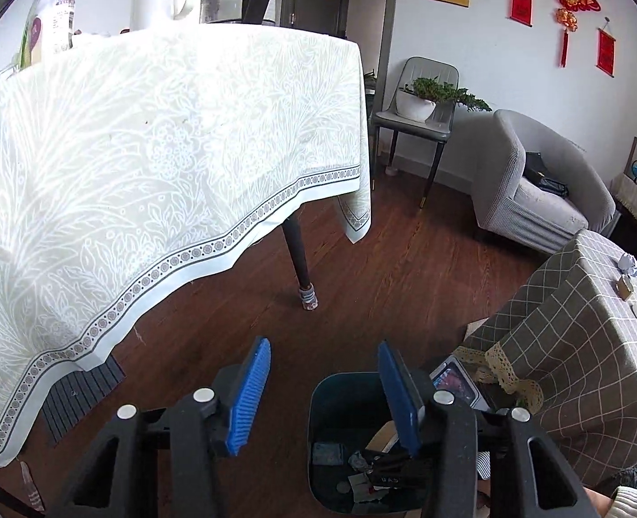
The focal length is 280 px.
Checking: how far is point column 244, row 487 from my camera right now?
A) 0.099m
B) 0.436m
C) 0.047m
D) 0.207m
B
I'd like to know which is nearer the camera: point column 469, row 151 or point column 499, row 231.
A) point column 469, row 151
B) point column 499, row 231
B
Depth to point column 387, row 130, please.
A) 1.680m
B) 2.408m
A
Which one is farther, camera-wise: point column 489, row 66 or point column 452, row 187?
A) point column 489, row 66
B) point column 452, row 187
B
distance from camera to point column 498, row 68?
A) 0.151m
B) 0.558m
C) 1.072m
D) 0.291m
C
